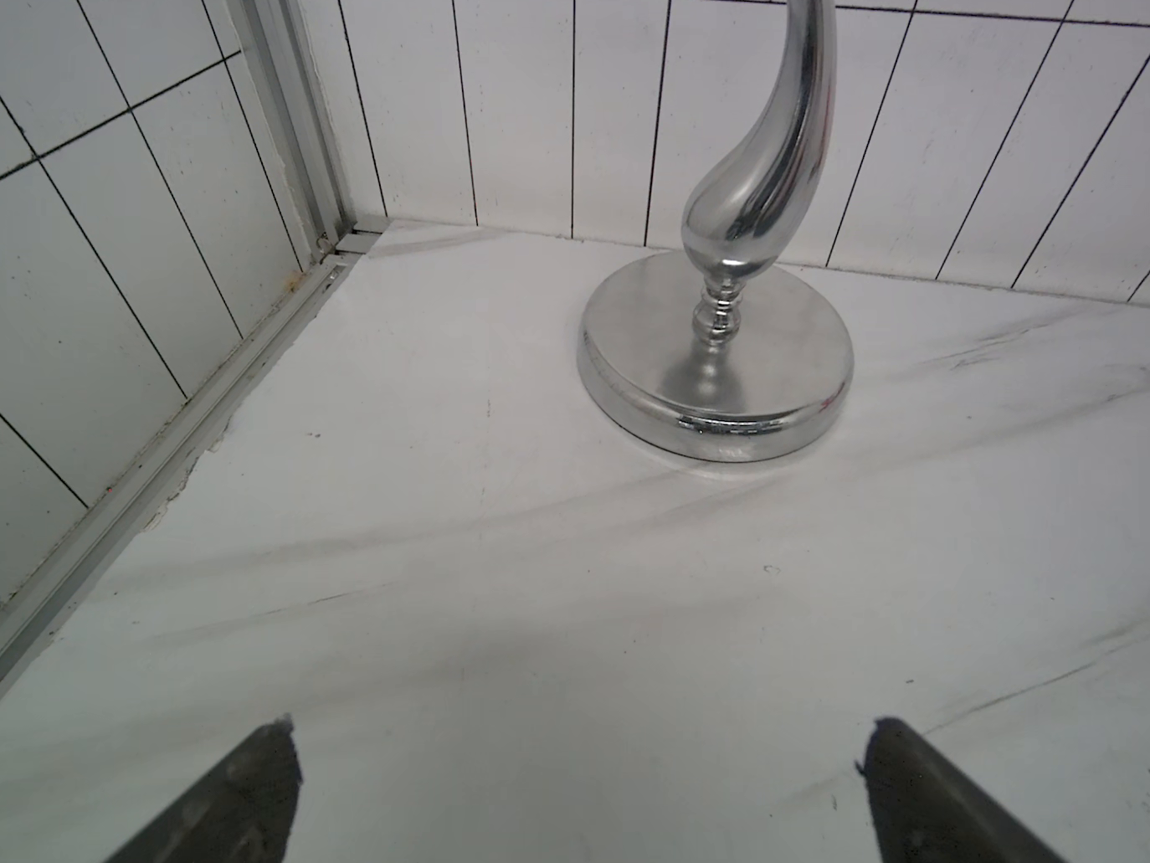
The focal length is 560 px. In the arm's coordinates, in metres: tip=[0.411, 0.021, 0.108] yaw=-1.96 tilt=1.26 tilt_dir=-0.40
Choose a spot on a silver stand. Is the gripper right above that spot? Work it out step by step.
Silver stand: at (712, 374)
Going straight down, the gripper lands at: (551, 861)
Gap right in the image ≈ 0.076 m
Gap up in the image ≈ 0.176 m
Image right, in the arm's axes = (cos(yaw), sin(yaw)) = (cos(-1.96), sin(-1.96)) = (-0.379, -0.925)
Image up, in the arm's axes = (-sin(yaw), cos(yaw)) = (0.925, -0.379)
Move = gap right * image right + gap up * image up = 0.076 * (-0.379, -0.925) + 0.176 * (0.925, -0.379) = (0.134, -0.137) m
Target = tip + move = (0.411, 0.021) + (0.134, -0.137) = (0.545, -0.116) m
Length of the move = sqrt(0.134^2 + (-0.137)^2) = 0.192 m
Lined up (within 0.02 m)? 0.192 >= 0.02, so no
